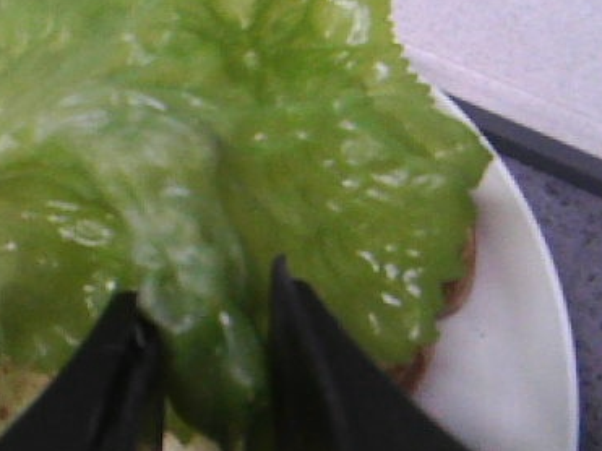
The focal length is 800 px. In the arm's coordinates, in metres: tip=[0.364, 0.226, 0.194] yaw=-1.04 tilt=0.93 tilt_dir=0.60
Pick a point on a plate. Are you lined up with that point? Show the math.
Plate: at (500, 383)
Going straight down, the gripper lands at: (218, 348)
Offset right in the picture ≈ 0.053 m
Offset up in the picture ≈ 0.009 m (as if seen from straight overhead; perspective puts the point's pixel below the landing spot)
Picture right, in the arm's axes = (cos(yaw), sin(yaw)) = (cos(-1.04), sin(-1.04)) = (0.506, -0.862)
Picture up, in the arm's axes = (-sin(yaw), cos(yaw)) = (0.862, 0.506)
Move = offset right * picture right + offset up * picture up = 0.053 * (0.506, -0.862) + 0.009 * (0.862, 0.506) = (0.035, -0.041) m
Target = tip + move = (0.364, 0.226) + (0.035, -0.041) = (0.399, 0.185) m
Length of the move = sqrt(0.035^2 + (-0.041)^2) = 0.054 m
Lined up (within 0.02 m)? 0.054 >= 0.02, so no
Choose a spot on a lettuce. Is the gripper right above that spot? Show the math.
Lettuce: at (158, 122)
Going straight down, the gripper lands at: (218, 348)
Offset right in the picture ≈ -0.007 m
Offset up in the picture ≈ 0.028 m
Picture right, in the arm's axes = (cos(yaw), sin(yaw)) = (cos(-1.04), sin(-1.04)) = (0.506, -0.862)
Picture up, in the arm's axes = (-sin(yaw), cos(yaw)) = (0.862, 0.506)
Move = offset right * picture right + offset up * picture up = -0.007 * (0.506, -0.862) + 0.028 * (0.862, 0.506) = (0.021, 0.020) m
Target = tip + move = (0.364, 0.226) + (0.021, 0.020) = (0.385, 0.246) m
Length of the move = sqrt(0.021^2 + 0.020^2) = 0.029 m
Lined up (within 0.02 m)? 0.029 >= 0.02, so no
